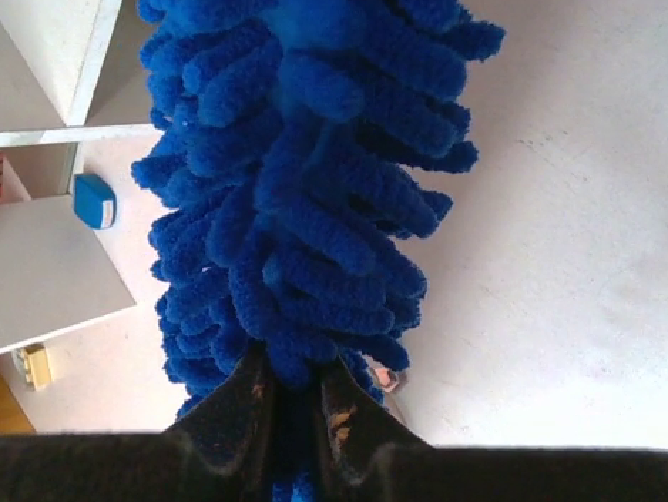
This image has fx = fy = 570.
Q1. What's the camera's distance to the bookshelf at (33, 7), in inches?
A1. About 12 inches

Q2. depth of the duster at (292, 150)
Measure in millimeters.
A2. About 114 millimeters

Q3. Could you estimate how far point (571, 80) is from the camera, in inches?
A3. About 10 inches

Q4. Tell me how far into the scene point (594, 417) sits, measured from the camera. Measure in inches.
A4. About 11 inches

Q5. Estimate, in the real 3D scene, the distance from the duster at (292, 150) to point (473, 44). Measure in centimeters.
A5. About 4 centimeters

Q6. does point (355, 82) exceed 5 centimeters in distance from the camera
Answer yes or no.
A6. Yes

